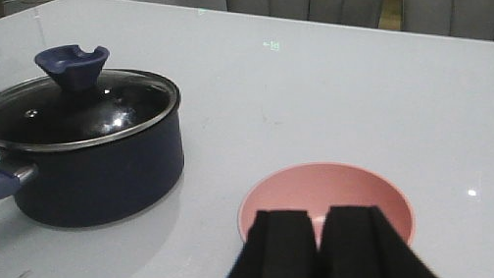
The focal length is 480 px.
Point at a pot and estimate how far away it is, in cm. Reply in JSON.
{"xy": [88, 138], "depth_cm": 40.3}
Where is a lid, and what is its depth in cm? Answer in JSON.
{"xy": [79, 113], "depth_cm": 42.6}
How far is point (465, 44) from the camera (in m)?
0.85
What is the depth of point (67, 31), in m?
0.90
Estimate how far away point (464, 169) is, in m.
0.52
